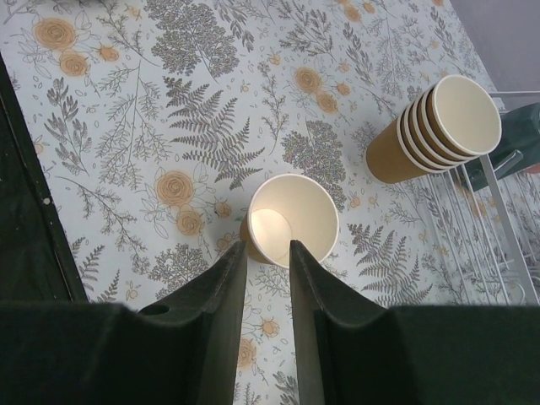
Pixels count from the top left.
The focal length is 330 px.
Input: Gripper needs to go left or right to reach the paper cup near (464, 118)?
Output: Right.
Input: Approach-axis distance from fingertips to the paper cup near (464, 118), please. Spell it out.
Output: Twenty centimetres.
